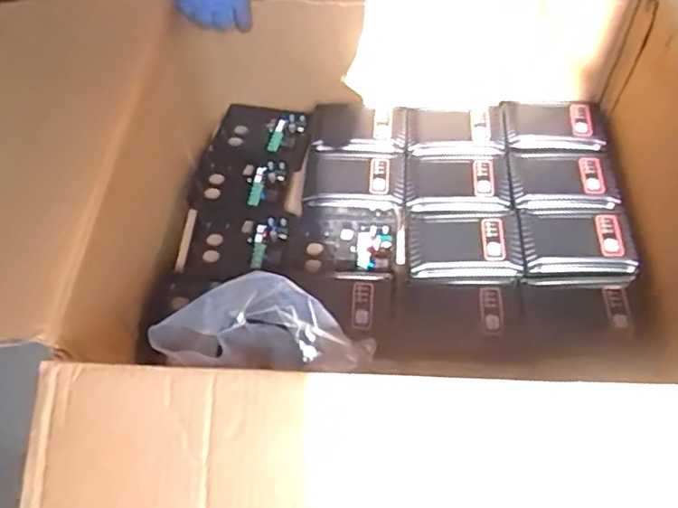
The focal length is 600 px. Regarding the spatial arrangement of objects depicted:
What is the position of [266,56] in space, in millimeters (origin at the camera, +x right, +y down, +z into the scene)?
(-94, -255, 776)

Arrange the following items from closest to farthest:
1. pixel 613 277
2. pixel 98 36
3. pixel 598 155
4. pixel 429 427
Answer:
1. pixel 429 427
2. pixel 613 277
3. pixel 598 155
4. pixel 98 36

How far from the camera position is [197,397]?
414 millimetres

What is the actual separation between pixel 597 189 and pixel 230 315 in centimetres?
44.4

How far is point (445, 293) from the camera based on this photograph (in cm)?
64.6

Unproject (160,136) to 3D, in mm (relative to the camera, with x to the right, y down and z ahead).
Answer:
(-247, -162, 831)

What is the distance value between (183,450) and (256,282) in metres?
0.14

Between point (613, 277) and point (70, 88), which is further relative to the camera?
point (70, 88)

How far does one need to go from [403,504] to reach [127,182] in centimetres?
64.9

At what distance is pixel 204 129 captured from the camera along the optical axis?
813 mm

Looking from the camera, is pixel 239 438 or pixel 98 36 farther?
pixel 98 36

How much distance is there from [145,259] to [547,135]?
1.897ft

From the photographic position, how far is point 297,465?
0.41 metres

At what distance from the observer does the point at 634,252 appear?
62.7cm

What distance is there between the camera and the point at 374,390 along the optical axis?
0.41 m

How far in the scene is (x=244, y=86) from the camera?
80.6 centimetres

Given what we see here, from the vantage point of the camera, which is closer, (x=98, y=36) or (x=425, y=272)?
(x=425, y=272)

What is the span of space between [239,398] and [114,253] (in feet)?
1.87

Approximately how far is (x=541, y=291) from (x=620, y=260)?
0.09 metres

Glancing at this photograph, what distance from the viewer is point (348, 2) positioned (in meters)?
0.68

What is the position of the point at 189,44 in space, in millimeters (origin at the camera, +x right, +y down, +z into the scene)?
(-192, -269, 771)

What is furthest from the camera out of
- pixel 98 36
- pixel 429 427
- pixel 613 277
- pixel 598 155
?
pixel 98 36

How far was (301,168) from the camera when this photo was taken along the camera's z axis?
77.7cm
